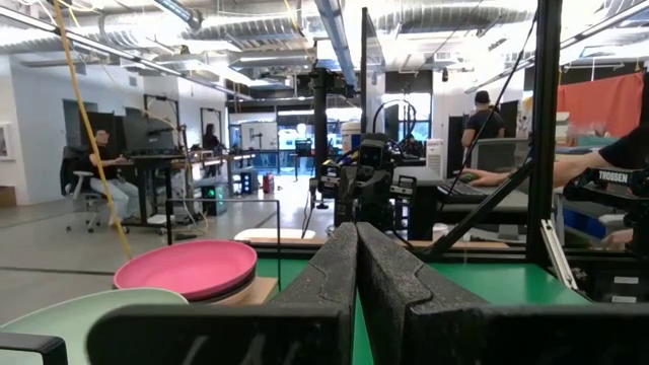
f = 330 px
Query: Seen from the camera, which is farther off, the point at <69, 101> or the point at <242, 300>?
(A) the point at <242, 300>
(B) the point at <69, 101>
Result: B
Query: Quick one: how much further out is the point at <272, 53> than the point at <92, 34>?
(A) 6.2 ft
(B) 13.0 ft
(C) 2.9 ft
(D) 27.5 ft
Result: C
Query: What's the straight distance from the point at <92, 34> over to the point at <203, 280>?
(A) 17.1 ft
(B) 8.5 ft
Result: A
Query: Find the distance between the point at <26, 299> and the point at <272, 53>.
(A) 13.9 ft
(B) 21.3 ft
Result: A
